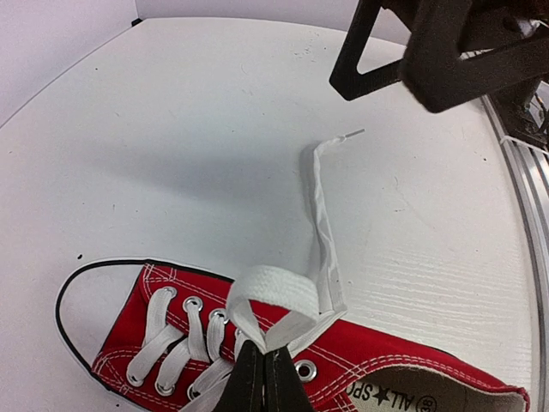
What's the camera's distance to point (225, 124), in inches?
11.4 in

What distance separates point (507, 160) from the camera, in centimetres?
26.3 cm

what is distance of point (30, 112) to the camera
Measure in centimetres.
33.9 cm

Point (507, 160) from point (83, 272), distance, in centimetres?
41.8 cm

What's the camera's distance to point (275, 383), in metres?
0.066 m

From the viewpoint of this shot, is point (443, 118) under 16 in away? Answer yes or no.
Yes

